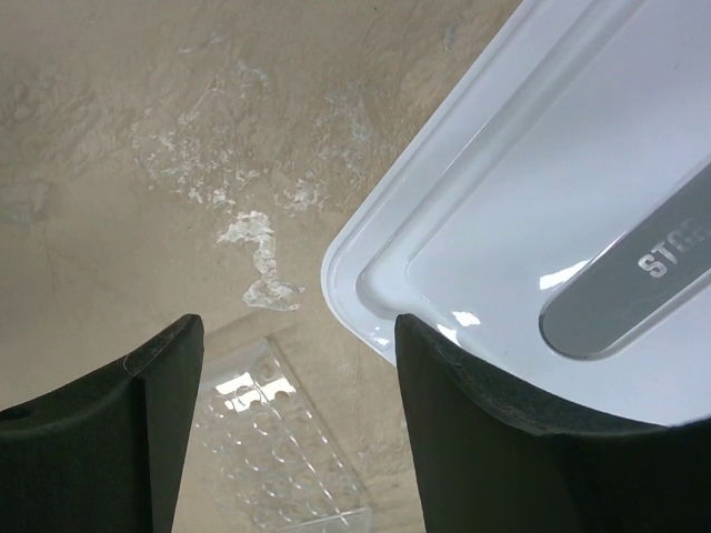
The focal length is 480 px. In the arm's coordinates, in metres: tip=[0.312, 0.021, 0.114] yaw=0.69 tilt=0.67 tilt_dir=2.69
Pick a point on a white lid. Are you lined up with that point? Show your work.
White lid: at (610, 93)
Going straight down, the gripper lands at: (359, 252)
Gap right in the image ≈ 0.095 m
Gap up in the image ≈ 0.071 m
Image right, in the arm's axes = (cos(yaw), sin(yaw)) = (cos(0.69), sin(0.69)) = (0.771, 0.637)
Image up, in the arm's axes = (-sin(yaw), cos(yaw)) = (-0.637, 0.771)
Move = gap right * image right + gap up * image up = 0.095 * (0.771, 0.637) + 0.071 * (-0.637, 0.771) = (0.028, 0.115) m
Goal = tip + move = (0.312, 0.021) + (0.028, 0.115) = (0.340, 0.136) m
Distance to move = sqrt(0.028^2 + 0.115^2) = 0.118 m
Lined up (within 0.02 m)? 0.118 >= 0.02, so no
